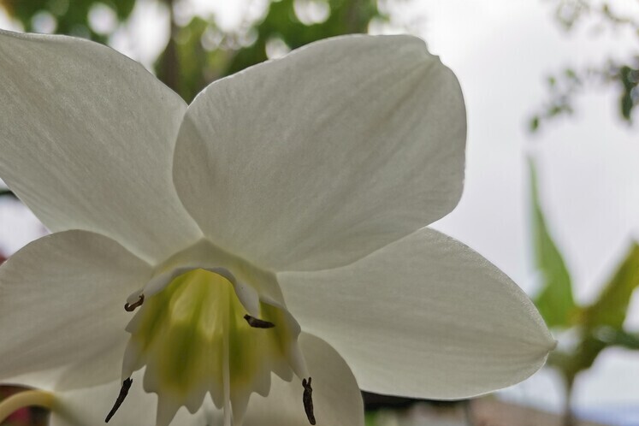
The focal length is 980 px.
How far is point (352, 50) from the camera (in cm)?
10.5
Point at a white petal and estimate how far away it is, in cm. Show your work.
Location: (324, 151)
Edge pixels: (180, 196), (464, 109)
Span in the image = √((464 − 180)² + (196 − 109)²) = 297 px
Physical span ≈ 3.3 cm
Depth = focal length × physical span ÷ span in the image = 980 × 3.3 ÷ 297 = 10.9 cm
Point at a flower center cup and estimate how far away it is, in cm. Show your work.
Location: (210, 352)
Edge pixels: (131, 321), (310, 393)
Span in the image = √((310 − 131)² + (393 − 321)²) = 193 px
Physical span ≈ 2.5 cm
Depth = focal length × physical span ÷ span in the image = 980 × 2.5 ÷ 193 = 12.7 cm
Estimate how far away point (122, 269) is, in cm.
12.5
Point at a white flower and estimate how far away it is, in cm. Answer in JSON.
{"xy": [228, 259], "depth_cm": 12.2}
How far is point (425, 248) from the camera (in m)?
0.12
